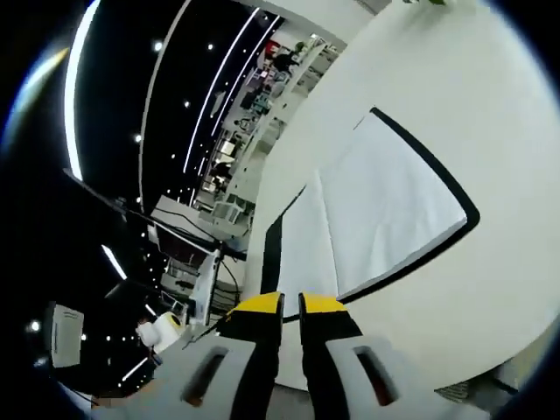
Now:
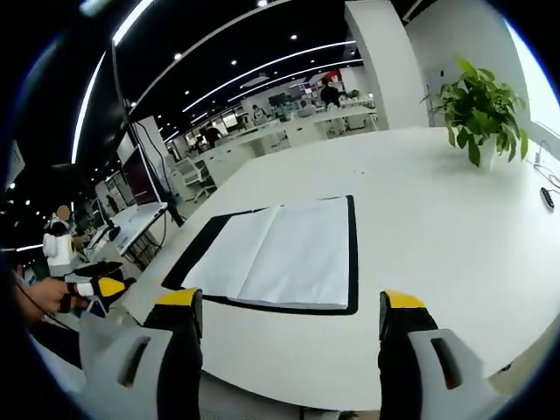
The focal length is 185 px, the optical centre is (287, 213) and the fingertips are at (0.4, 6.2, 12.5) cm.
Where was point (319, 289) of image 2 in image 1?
[424, 221]
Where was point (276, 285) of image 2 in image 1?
[373, 252]
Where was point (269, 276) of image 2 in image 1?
[360, 247]
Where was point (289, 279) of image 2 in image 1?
[383, 235]
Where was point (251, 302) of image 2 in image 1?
[359, 288]
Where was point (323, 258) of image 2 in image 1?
[401, 184]
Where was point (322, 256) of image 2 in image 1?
[399, 183]
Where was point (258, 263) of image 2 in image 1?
[337, 241]
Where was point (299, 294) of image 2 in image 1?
[407, 243]
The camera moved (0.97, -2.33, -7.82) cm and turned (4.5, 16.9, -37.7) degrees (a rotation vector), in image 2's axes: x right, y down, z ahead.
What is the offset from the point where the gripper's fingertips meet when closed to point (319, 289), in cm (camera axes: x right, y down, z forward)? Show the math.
In image 1: (424, 221)
Lens distortion: too large to triangulate
Estimated depth ≈ 25.9 cm
Right of the camera ≈ 4.9 cm
Down from the camera ≈ 11.3 cm
Offset = (right, down, depth) − fingertips = (4.9, 11.3, 25.9) − (0.4, 6.2, 12.5) = (4.5, 5.1, 13.4) cm
Between the fingers? no
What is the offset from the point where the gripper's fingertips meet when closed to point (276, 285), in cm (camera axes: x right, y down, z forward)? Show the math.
In image 1: (373, 252)
Lens distortion: small
With the camera's turn undone = (373, 252) rotated by (-4.5, -16.9, 37.7) degrees = (275, 290)
Parallax in y = 290 − 285 = 5 px, too small to triangulate
Estimated depth ≈ 29.3 cm
Right of the camera ≈ -1.8 cm
Down from the camera ≈ 12.0 cm
Offset = (right, down, depth) − fingertips = (-1.8, 12.0, 29.3) − (0.4, 6.2, 12.5) = (-2.2, 5.8, 16.8) cm
Between the fingers? no
